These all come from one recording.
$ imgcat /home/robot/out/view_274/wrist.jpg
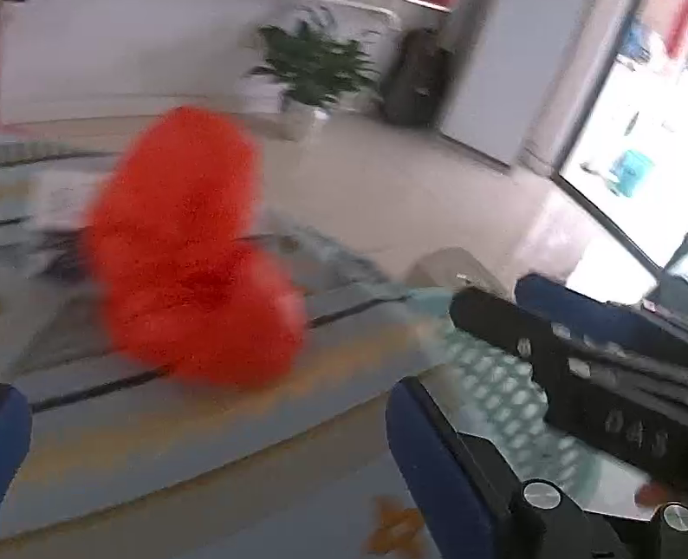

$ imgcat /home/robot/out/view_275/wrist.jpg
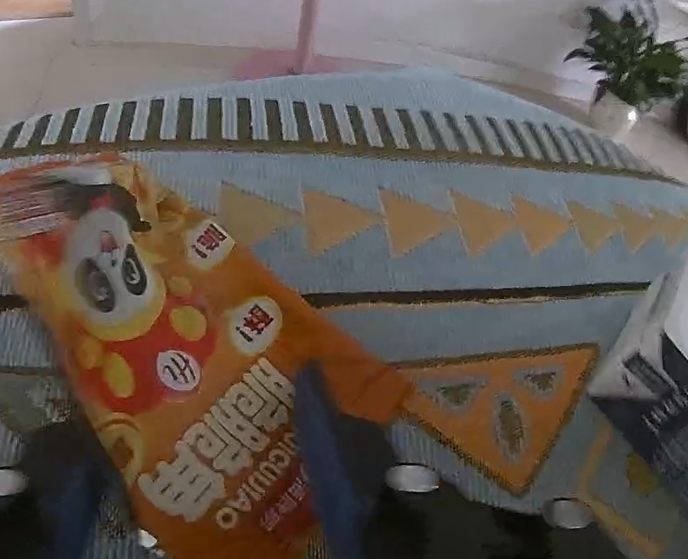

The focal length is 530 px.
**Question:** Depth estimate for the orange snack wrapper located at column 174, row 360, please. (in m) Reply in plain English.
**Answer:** It's roughly 0.12 meters from the lens.

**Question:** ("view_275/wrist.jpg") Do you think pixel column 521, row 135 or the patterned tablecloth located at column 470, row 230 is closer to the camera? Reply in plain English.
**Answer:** The patterned tablecloth located at column 470, row 230, I think.

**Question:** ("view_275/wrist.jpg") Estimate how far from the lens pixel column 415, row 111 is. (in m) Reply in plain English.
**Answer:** That's 0.22 meters.

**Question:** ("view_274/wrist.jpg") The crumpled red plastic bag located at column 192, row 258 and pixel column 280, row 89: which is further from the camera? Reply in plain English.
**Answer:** That would be pixel column 280, row 89.

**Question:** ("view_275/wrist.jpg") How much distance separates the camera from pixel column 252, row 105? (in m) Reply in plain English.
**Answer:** 0.20 meters.

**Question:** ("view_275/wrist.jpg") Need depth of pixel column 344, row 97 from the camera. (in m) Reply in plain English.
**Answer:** Roughly 0.21 meters from the viewpoint.

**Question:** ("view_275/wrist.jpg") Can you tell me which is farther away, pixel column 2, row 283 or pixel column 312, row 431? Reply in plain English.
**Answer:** Pixel column 2, row 283 is the farther one.

